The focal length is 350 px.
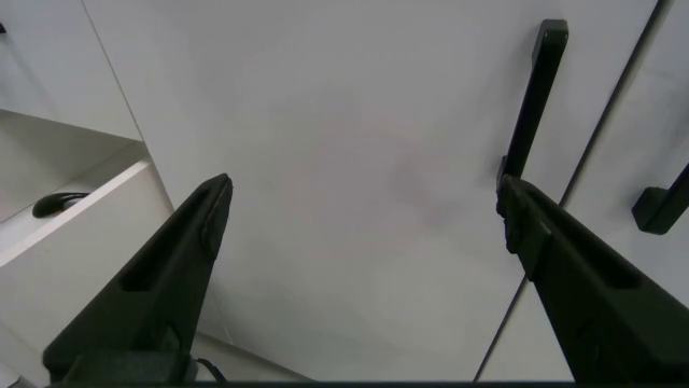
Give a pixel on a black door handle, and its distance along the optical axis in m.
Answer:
[538,97], 0.190 m

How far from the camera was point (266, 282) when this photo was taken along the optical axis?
18.37 inches

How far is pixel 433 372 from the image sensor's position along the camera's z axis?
1.421 ft

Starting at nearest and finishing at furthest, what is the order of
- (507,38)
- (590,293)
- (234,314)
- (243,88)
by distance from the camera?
(590,293)
(507,38)
(243,88)
(234,314)

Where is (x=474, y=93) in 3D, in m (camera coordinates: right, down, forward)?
(0.083, -0.062, 0.219)

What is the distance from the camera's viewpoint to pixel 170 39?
0.28 metres

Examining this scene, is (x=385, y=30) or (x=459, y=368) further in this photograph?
(x=459, y=368)

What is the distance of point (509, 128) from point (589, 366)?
0.18 m

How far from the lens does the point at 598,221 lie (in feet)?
0.78

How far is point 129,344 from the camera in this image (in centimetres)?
6.2

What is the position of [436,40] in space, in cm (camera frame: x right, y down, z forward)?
(5.6, -9.0, 20.8)

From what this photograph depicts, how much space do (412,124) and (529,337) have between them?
0.24m

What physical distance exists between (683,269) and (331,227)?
0.877ft

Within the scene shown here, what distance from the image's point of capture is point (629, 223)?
0.23m

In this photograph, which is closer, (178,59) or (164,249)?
(164,249)

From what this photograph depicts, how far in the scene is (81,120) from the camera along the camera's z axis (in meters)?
0.40

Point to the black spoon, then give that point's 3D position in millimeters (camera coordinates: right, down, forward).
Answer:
[59,202], at (-451, 16, 556)

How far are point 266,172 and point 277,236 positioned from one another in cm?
8.8

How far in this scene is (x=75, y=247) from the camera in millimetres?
357
